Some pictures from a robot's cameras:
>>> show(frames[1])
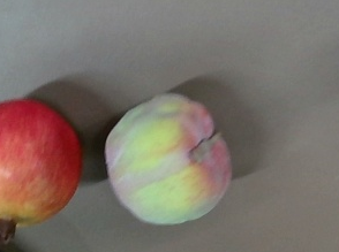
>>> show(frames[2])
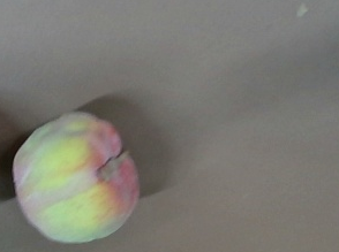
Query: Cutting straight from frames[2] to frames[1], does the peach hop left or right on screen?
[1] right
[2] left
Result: 1
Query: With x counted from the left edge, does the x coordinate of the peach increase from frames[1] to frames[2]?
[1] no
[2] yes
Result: 1
